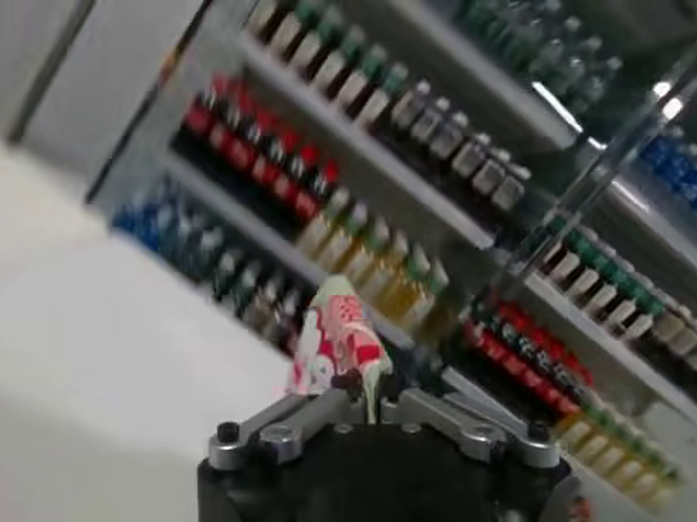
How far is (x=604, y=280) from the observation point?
1338mm

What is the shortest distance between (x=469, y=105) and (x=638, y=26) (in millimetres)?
461

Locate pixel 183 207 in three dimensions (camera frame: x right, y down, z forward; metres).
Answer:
(-0.495, -0.159, 1.398)

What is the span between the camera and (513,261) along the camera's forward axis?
1180 mm

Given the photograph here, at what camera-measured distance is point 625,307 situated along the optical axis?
4.415ft

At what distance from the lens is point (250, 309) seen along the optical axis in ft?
4.26

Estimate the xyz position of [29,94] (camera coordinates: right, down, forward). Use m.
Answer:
(-1.192, -0.621, 1.718)

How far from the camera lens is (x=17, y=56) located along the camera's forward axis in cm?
164.4

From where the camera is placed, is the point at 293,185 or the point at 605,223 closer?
the point at 293,185

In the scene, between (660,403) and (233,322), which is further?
(660,403)

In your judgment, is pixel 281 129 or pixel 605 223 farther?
pixel 605 223

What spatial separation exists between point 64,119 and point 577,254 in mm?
1865

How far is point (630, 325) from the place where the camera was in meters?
1.36

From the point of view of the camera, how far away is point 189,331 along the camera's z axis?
1.606ft

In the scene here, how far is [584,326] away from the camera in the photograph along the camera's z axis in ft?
4.33

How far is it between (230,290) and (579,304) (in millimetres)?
1000

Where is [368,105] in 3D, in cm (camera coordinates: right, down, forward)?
(5.1, -40.6, 123.3)

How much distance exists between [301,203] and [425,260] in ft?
1.25

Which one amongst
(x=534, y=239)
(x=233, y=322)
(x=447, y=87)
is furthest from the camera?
(x=447, y=87)

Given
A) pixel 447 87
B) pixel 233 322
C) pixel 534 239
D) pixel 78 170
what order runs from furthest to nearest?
1. pixel 78 170
2. pixel 447 87
3. pixel 534 239
4. pixel 233 322

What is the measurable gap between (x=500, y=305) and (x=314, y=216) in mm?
538

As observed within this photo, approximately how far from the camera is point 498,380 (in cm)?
137.7

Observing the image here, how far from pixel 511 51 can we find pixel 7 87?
1714 millimetres
